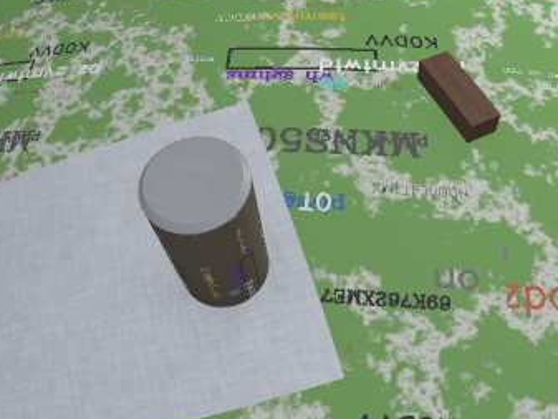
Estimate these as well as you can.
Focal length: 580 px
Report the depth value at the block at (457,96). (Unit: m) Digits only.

0.469

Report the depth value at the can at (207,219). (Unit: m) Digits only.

0.311

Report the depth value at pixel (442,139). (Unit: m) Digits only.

0.476

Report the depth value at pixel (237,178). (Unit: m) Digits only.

0.323

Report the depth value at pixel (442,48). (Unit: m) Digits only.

0.528

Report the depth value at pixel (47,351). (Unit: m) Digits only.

0.405

